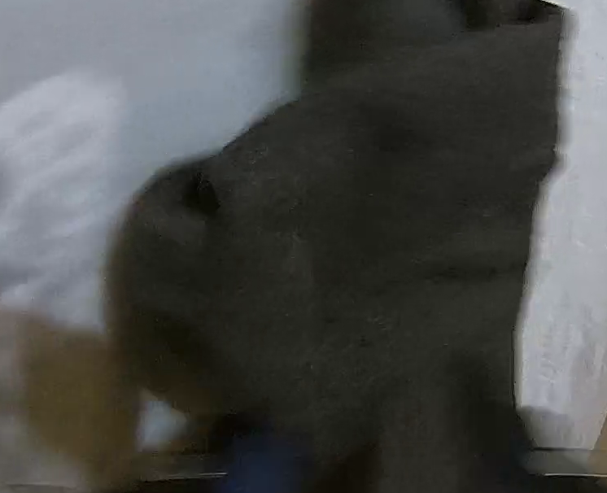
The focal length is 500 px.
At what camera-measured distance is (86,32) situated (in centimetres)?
7.9

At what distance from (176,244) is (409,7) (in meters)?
0.084

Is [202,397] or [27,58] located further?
[202,397]

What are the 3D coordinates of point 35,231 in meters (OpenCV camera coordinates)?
(-0.048, -0.003, 0.081)

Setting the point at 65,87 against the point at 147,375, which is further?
the point at 147,375

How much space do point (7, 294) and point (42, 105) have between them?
3.3 cm

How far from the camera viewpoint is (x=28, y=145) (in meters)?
0.076

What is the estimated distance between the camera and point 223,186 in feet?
0.316

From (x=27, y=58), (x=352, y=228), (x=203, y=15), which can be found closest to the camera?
(x=27, y=58)

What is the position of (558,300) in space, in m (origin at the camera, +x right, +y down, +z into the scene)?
(0.221, 0.048, 0.400)

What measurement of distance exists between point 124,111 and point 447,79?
0.263 feet

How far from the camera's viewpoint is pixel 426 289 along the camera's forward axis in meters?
0.149

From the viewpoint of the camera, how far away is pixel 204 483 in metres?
0.078

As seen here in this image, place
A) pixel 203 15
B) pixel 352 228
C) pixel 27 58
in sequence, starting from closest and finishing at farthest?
pixel 27 58
pixel 203 15
pixel 352 228

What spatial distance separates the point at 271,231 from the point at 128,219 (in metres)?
0.028

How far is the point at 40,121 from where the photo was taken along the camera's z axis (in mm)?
77

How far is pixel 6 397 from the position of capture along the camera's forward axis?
3.10 inches

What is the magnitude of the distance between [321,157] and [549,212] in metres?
0.281

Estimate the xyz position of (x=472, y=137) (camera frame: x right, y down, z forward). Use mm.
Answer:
(47, -31, 133)

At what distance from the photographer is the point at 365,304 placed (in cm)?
13.7

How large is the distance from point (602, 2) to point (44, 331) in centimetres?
52.6

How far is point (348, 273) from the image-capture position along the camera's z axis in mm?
129

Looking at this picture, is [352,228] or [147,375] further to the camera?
[352,228]
